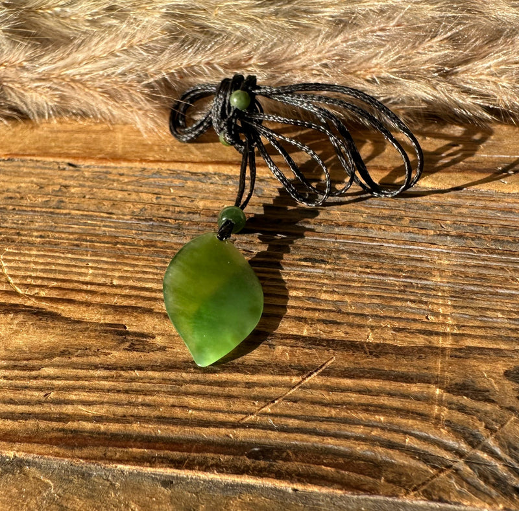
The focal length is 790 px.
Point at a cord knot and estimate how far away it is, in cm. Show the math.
Position in the image: (233, 108)
Edges: (226, 144), (241, 74)
Size in pixels = sqrt((241 - 226)**2 + (144 - 74)**2) = 72 px
Physical size ~ 2.0 cm
Depth = focal length * physical size / size in pixels = 790 * 2.0 / 72 = 21.9 cm
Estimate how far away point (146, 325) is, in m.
0.201
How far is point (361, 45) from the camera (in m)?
0.233
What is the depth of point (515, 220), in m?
0.214
